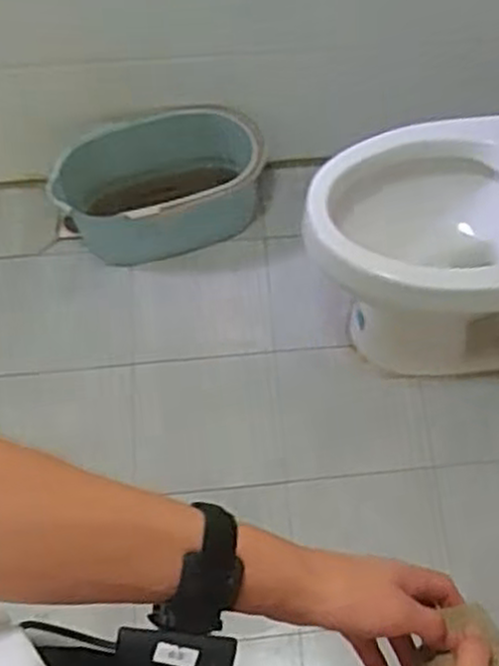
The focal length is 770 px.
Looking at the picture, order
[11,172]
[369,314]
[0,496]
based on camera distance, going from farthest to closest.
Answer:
[11,172] → [369,314] → [0,496]

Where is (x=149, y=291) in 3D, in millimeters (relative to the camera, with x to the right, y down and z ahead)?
(-220, -85, 1836)

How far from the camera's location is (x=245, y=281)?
5.976 feet

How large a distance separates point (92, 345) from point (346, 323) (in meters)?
0.567

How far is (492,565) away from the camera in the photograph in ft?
5.038

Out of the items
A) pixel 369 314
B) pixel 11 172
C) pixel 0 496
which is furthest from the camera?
pixel 11 172

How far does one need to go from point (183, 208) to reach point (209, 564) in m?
1.394

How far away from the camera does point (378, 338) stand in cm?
168.3

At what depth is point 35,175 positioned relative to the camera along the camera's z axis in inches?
77.38

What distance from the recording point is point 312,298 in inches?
68.55

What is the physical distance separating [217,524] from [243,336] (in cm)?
129.5

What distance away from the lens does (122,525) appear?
1.357 feet

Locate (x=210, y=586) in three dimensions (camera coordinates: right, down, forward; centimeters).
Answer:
(-2.3, 14.5, 43.3)

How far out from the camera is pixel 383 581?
18.20 inches

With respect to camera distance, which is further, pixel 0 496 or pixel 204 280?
pixel 204 280

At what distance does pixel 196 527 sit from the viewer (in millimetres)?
436

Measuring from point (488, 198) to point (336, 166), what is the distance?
12.36 inches

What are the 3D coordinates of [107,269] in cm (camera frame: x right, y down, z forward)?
(-31.2, -13.3, 185.6)

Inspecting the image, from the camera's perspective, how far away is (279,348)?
69.09 inches

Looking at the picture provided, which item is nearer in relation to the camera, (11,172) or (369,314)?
(369,314)

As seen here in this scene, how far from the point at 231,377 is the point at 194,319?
15.6cm
